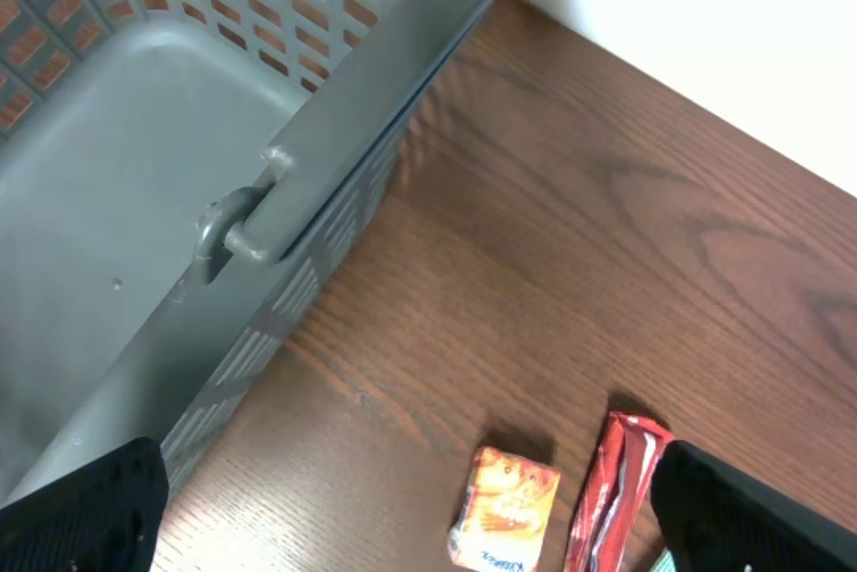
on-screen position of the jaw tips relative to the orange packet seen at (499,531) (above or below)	above
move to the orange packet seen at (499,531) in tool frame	0.06 meters to the right / 0.21 meters down / 0.15 meters forward
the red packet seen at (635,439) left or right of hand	right
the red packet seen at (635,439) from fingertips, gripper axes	0.16 meters to the right / 0.17 meters down / 0.20 meters forward
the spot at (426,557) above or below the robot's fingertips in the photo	below
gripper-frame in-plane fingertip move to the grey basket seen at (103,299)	0.19 meters to the left / 0.08 meters down
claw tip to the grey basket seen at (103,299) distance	0.29 meters
